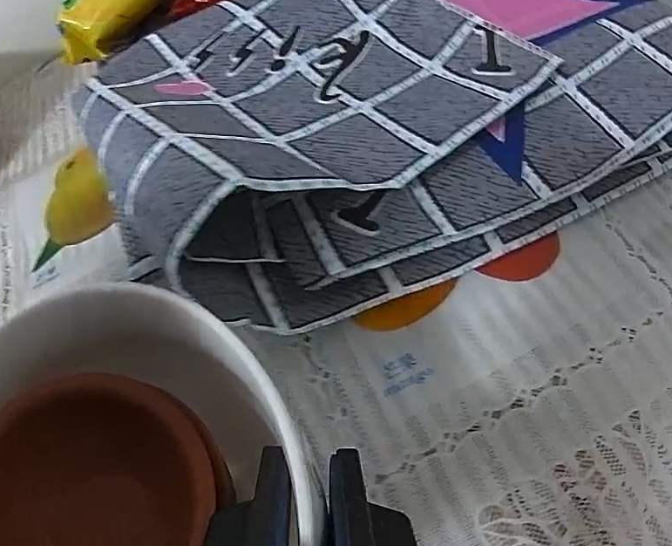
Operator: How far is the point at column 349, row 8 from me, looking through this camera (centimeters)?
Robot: The depth is 22.9 centimeters.
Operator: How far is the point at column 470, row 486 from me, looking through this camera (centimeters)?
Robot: The depth is 14.4 centimeters.
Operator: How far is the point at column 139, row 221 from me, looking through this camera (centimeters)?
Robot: The depth is 15.4 centimeters.
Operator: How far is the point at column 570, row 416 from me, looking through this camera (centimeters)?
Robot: The depth is 14.9 centimeters.
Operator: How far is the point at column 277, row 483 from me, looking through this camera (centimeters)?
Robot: The depth is 9.4 centimeters.
